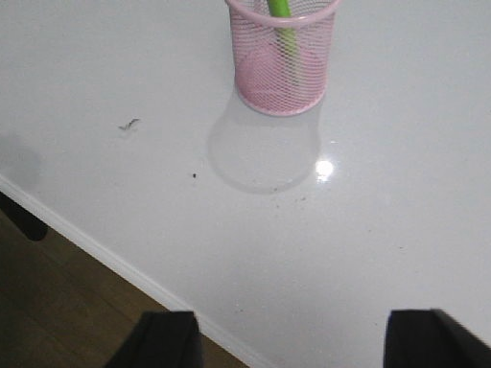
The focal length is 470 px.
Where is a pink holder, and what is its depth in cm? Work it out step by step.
Position in the image: (281, 53)
Opposite edges: (234, 57), (327, 57)
Apparent size = 327 - 234 = 93 px
True size: about 7.1 cm
Distance from the camera = focal length * true size / apparent size = 470 * 7.1 / 93 = 35.9 cm
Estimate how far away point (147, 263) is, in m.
0.337
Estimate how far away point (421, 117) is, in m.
0.401
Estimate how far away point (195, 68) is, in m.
0.421
